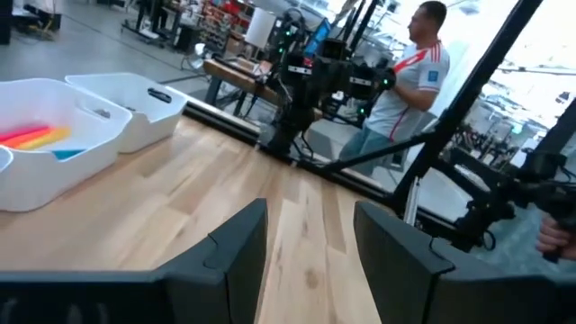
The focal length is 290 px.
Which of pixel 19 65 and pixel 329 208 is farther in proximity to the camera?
pixel 19 65

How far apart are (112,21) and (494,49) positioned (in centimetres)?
548.8

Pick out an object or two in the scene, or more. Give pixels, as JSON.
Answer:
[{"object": "person", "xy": [409, 81]}]

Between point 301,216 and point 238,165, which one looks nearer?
point 301,216

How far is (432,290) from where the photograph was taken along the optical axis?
2.40 inches

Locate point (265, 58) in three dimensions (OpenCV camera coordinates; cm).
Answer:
(-18.0, -77.2, 211.0)

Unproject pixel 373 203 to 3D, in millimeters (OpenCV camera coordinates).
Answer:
(227, 106, 788)

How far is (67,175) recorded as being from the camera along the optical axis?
0.346m

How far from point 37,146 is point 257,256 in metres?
0.467

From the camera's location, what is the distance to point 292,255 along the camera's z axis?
1.464 ft

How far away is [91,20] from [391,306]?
5477 millimetres

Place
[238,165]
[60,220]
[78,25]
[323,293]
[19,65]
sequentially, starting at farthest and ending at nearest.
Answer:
1. [78,25]
2. [19,65]
3. [238,165]
4. [323,293]
5. [60,220]

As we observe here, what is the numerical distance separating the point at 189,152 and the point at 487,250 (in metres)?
0.872

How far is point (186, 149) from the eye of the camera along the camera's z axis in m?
0.602

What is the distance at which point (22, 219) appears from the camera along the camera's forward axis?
0.306 meters

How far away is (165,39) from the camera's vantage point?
4572 millimetres

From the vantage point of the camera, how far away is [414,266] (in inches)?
2.65

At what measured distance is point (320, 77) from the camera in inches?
22.32
